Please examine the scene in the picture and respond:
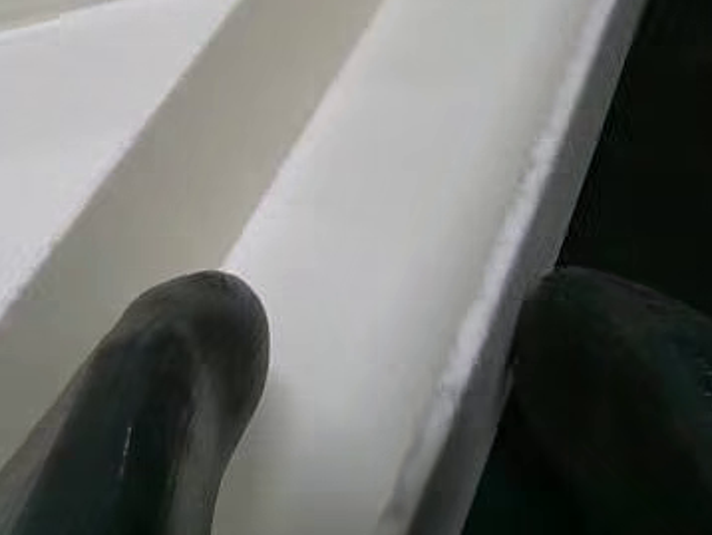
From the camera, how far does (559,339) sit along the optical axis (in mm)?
86

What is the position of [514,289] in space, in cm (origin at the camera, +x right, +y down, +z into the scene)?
(1.9, 0.3, 9.7)

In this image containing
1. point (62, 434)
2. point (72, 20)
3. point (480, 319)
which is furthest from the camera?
point (72, 20)

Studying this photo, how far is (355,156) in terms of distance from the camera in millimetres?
164

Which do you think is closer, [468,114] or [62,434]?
[62,434]

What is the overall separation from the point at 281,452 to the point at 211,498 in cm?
3.9

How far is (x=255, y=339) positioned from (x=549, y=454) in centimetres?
3.6

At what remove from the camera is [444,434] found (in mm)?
80

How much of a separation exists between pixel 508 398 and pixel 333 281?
0.052 metres

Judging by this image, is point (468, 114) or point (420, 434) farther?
point (468, 114)

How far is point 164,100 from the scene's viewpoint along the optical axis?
143mm

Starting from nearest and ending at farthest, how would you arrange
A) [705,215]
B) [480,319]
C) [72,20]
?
[480,319] → [705,215] → [72,20]

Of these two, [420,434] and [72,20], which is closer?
[420,434]

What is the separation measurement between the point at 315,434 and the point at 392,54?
0.320 ft

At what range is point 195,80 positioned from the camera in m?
0.149

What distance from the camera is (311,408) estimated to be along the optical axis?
0.121m

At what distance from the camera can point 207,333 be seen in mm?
82

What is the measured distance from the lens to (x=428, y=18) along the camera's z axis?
0.187m

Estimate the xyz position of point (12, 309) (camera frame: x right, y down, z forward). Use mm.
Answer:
(-45, 5, 104)

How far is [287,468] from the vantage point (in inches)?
4.50

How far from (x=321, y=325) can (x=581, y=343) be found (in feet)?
0.192

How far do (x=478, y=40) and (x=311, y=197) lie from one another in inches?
2.04

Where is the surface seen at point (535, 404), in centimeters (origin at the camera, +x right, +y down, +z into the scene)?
(2.0, 1.5, 9.0)
